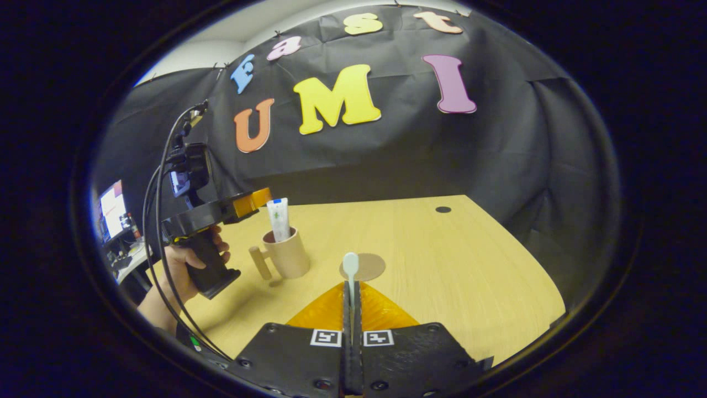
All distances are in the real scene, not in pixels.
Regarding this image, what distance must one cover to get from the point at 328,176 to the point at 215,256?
63.2cm

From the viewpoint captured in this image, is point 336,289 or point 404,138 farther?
point 404,138

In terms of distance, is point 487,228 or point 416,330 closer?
point 416,330

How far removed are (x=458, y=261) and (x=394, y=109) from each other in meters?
0.615

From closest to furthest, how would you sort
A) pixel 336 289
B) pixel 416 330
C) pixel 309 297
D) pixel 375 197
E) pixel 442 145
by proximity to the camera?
1. pixel 416 330
2. pixel 336 289
3. pixel 309 297
4. pixel 442 145
5. pixel 375 197

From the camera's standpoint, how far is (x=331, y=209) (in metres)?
0.737

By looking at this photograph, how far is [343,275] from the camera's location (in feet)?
1.089

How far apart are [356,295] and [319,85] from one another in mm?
882

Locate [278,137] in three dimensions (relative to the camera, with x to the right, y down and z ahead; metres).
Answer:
(-0.387, -0.380, 0.781)

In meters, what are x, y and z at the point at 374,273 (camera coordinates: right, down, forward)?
(0.038, 0.155, 0.323)

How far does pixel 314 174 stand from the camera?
30.43 inches

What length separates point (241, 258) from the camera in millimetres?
414

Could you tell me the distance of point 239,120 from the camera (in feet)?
2.720

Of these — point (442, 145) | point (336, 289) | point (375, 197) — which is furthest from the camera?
point (375, 197)

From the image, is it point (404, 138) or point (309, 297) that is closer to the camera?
point (309, 297)

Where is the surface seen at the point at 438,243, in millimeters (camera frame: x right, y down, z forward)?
(201, 107, 383)

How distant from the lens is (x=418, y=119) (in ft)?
1.844

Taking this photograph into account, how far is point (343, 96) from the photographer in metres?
0.625

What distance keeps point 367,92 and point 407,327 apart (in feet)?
2.588

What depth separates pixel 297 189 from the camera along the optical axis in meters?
0.827

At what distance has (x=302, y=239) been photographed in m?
0.513

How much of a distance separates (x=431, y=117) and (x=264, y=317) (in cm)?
80.4

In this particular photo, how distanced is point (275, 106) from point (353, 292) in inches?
39.23
